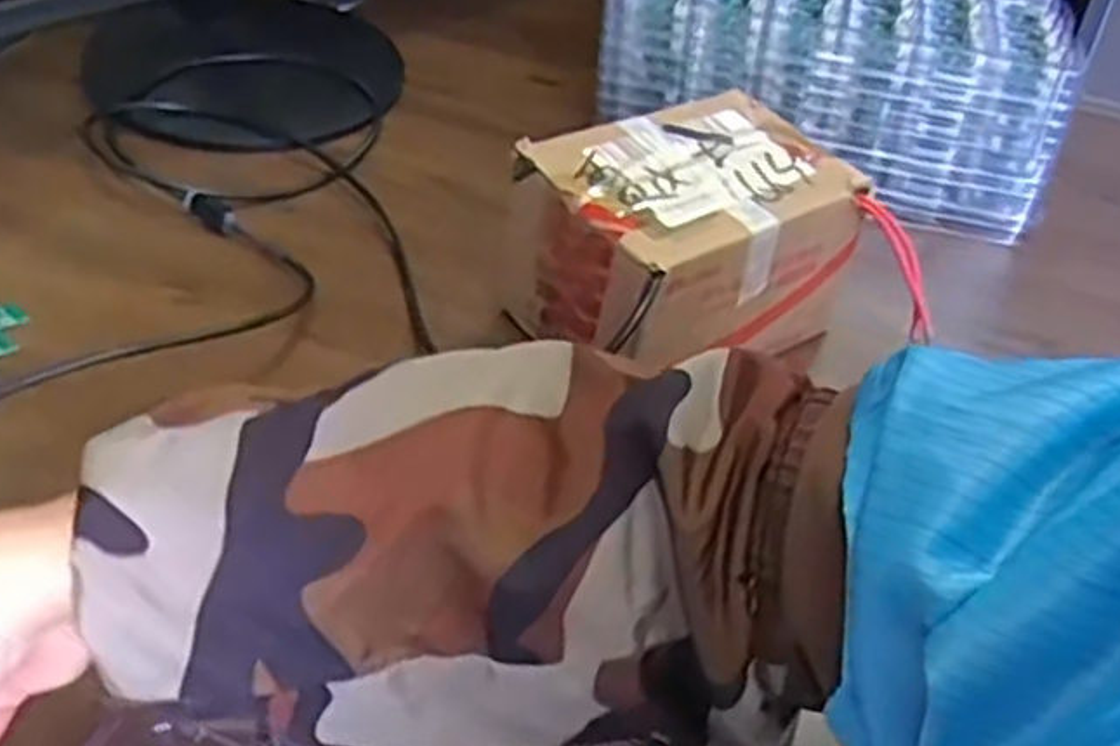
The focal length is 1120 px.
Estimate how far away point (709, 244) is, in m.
0.49
